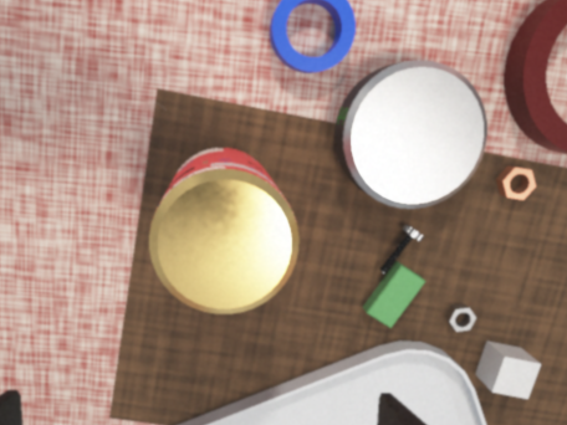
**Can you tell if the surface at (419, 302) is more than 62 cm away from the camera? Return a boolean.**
False

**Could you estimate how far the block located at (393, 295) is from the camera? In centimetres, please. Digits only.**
38.1

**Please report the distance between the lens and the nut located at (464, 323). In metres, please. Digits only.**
0.399

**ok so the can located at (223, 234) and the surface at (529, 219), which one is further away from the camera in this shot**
surface at (529, 219)

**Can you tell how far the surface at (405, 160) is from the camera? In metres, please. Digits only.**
0.342

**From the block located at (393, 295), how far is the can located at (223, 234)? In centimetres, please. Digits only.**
17.0

